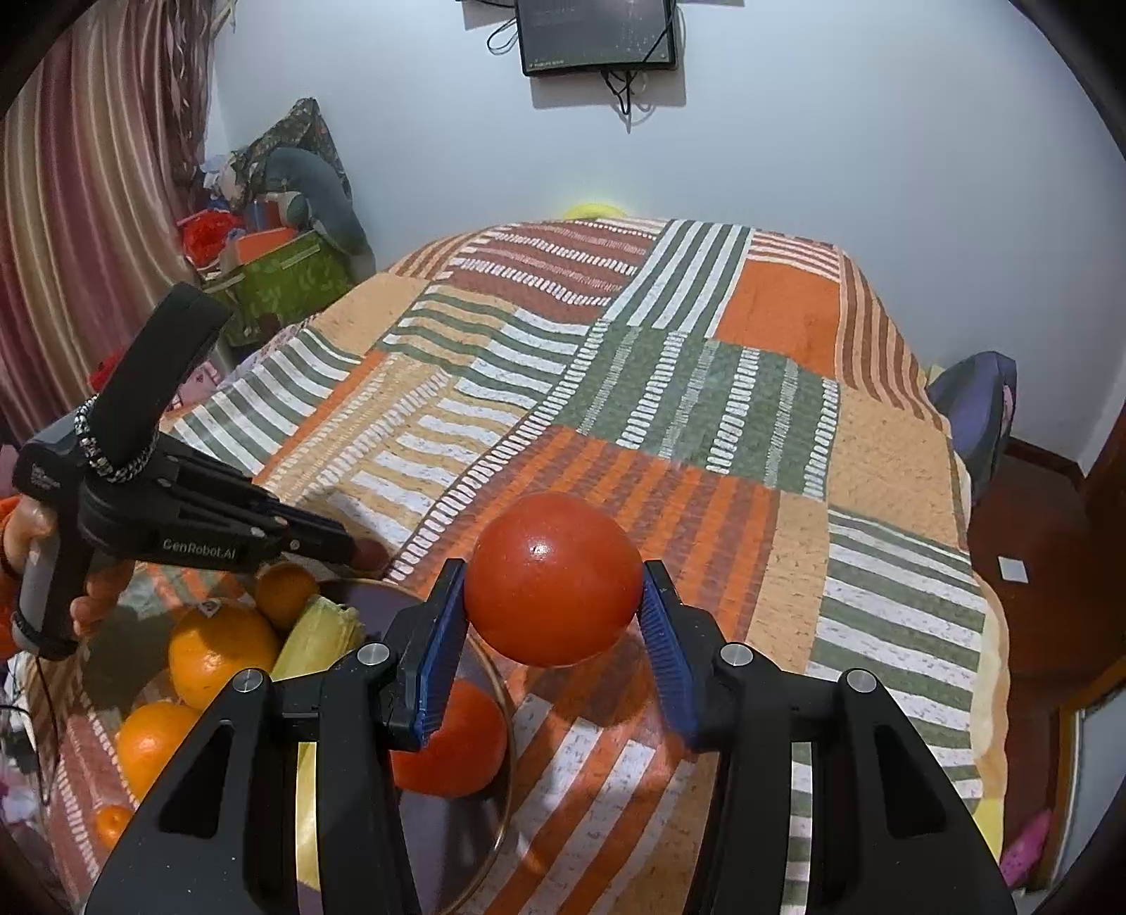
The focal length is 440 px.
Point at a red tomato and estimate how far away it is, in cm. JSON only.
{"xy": [553, 588], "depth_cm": 9.7}
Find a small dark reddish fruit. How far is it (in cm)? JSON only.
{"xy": [367, 553], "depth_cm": 23.9}
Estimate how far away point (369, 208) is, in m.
1.278
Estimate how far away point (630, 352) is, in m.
0.351
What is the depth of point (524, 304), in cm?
40.8
